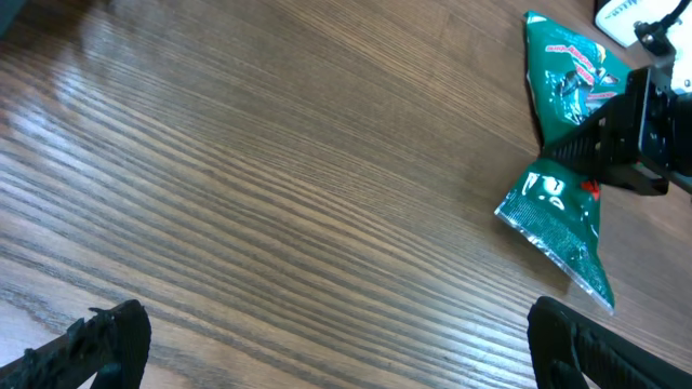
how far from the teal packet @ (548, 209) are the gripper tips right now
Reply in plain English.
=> About 10.1 inches.
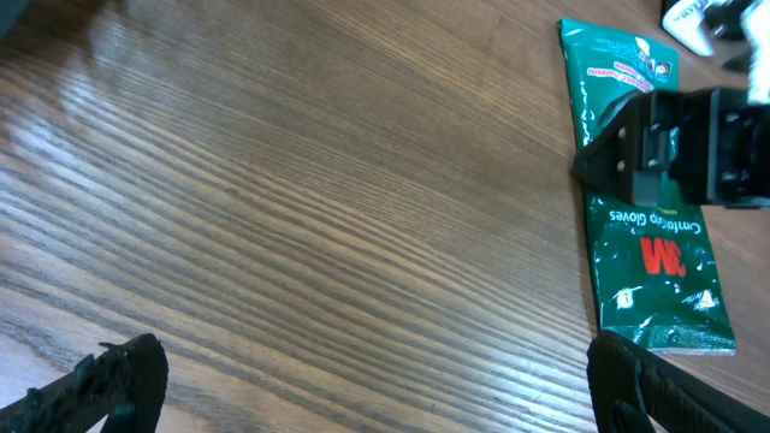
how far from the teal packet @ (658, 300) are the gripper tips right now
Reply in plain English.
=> About 12.1 inches.
